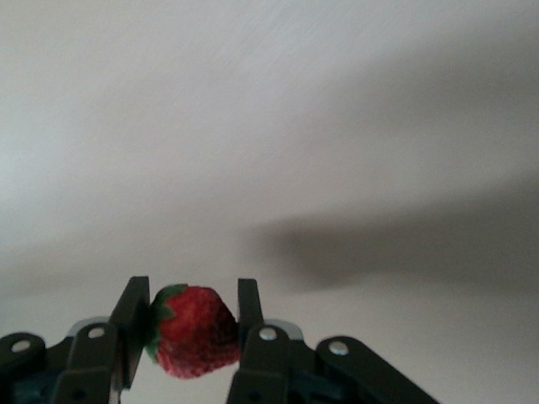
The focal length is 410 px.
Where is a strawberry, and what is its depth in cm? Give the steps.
Position in the image: (192, 338)
Edges: (192, 286), (192, 377)
Apparent size = 377 - 286 = 91 px
True size ~ 3.0 cm
Depth = focal length * true size / apparent size = 410 * 3.0 / 91 = 13.5 cm
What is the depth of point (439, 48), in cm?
15.9
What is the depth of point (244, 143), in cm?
20.3
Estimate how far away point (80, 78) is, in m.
0.23
